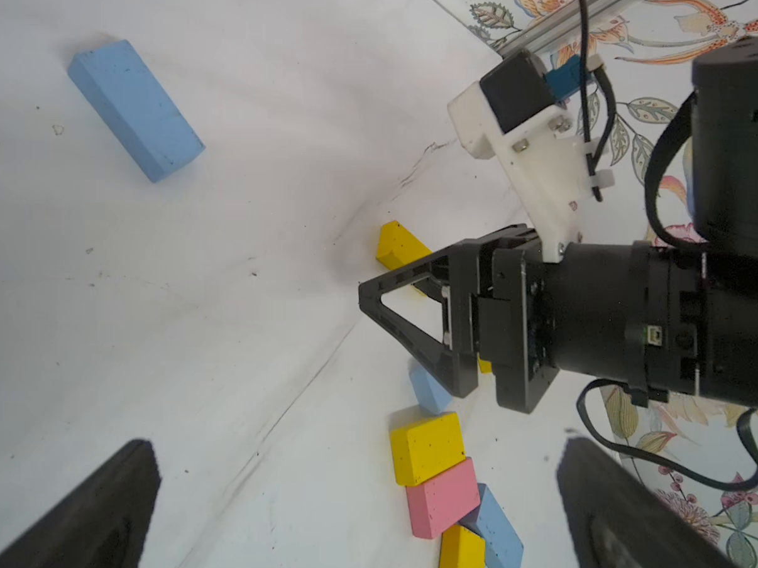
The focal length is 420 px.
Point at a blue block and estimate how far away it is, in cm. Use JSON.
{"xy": [125, 95], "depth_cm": 19.7}
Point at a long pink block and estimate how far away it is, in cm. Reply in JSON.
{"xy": [444, 497], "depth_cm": 26.9}
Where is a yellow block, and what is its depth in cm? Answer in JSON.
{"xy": [427, 445], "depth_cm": 27.2}
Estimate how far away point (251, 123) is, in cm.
26.7
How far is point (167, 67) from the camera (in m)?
0.234
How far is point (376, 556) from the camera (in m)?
0.238
